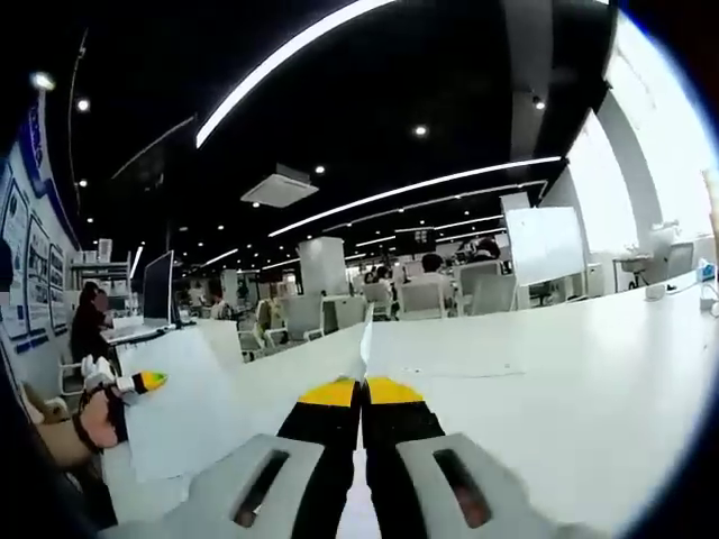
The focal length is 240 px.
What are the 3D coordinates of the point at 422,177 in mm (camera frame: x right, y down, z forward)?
(1194, -1790, 4121)

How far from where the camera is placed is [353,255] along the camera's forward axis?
19.550 ft

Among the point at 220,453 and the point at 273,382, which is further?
the point at 273,382

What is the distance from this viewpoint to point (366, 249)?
5.825 meters

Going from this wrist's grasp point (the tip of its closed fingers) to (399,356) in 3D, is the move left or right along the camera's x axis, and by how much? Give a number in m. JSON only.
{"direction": "right", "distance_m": 0.097}

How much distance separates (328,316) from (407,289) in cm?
198.3

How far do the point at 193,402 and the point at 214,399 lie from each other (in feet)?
0.122

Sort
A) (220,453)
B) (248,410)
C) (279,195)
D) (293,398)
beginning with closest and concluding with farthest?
1. (220,453)
2. (248,410)
3. (293,398)
4. (279,195)

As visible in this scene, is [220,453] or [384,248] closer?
[220,453]

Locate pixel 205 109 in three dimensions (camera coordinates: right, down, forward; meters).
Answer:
(-1.651, -1.742, 1.658)

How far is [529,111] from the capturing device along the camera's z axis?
1.936 meters

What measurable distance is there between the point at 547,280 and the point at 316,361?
1.843 meters

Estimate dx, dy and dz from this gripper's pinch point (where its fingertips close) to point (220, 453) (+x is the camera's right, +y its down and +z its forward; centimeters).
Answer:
(-20.5, 19.7, 8.6)

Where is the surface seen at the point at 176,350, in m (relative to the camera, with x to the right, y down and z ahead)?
(-0.332, 0.143, 0.318)

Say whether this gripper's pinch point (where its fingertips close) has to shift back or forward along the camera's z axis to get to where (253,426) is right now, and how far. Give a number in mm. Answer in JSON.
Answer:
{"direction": "forward", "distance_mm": 173}

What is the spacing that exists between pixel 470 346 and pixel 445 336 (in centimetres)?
15.3

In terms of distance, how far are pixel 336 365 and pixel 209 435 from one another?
1.355 feet

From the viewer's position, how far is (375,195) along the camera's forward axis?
181.36 inches

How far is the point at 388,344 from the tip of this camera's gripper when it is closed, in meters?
0.671

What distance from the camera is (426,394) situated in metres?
0.371

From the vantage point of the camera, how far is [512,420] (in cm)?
22.3

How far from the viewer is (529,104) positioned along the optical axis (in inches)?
70.89

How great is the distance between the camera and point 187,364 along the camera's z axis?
1.013ft

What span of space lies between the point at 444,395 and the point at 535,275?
168.5cm

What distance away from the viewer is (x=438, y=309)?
2218 millimetres

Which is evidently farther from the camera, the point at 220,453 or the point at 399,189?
the point at 399,189

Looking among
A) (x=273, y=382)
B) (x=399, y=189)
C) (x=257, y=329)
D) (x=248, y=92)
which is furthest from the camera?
(x=399, y=189)
